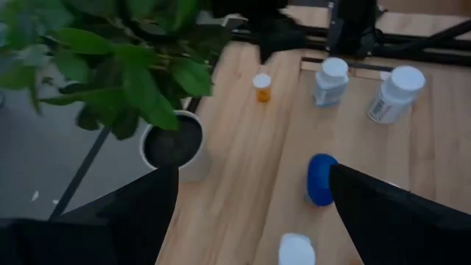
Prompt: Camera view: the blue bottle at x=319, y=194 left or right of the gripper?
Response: Right.

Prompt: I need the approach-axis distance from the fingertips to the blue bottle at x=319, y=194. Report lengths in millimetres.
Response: 152 mm.

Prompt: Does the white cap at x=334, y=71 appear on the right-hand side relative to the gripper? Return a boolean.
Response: True

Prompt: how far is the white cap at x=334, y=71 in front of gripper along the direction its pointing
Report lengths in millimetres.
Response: 287 mm.

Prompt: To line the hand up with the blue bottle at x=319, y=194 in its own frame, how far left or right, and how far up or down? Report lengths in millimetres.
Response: Right: 91 mm, down: 113 mm.

